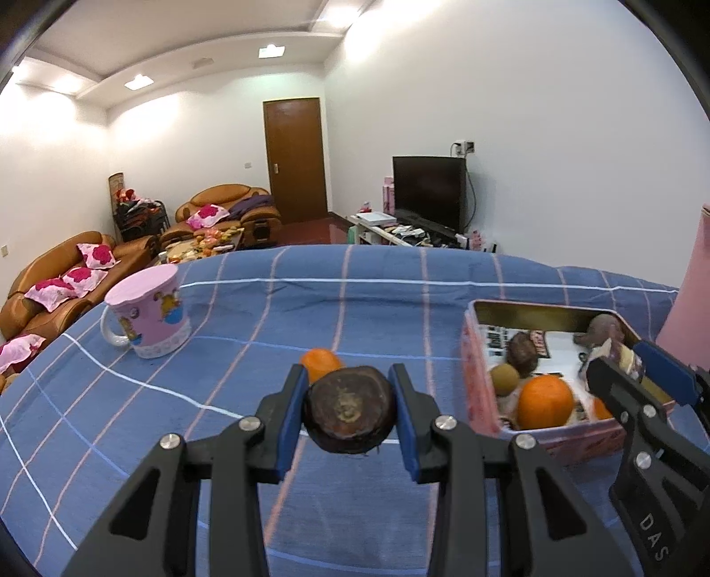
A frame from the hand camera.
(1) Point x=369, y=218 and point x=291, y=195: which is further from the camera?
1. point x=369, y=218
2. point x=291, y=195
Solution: 2
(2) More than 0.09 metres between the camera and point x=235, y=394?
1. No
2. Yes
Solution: 2
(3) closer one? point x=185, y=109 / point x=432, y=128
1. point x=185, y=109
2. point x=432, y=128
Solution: 2
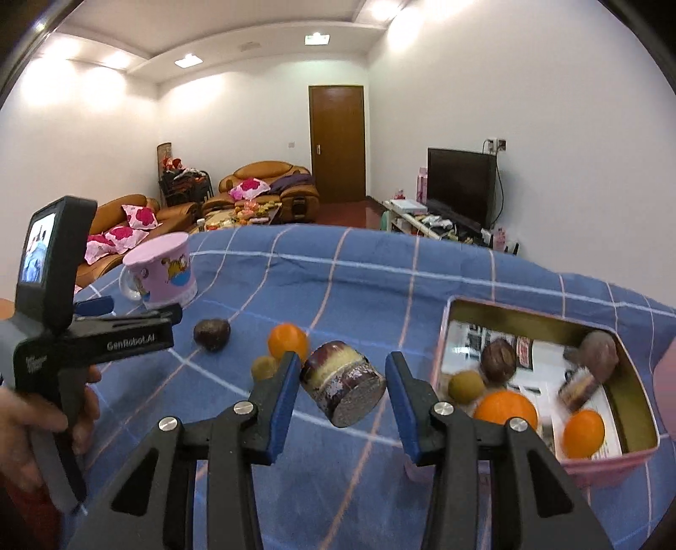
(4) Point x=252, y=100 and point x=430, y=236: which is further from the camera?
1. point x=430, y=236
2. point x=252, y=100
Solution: 2
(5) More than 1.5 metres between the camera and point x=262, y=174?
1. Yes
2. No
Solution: 1
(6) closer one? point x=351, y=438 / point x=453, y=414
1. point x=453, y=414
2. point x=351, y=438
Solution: 1
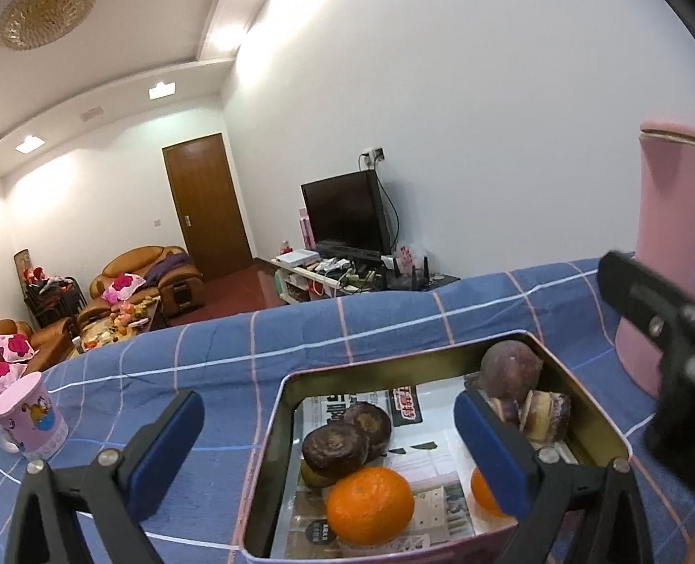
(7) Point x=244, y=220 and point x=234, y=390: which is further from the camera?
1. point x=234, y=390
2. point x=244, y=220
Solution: 2
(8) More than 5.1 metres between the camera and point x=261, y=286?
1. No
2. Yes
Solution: 1
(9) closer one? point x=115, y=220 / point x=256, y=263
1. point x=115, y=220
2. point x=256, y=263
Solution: 1
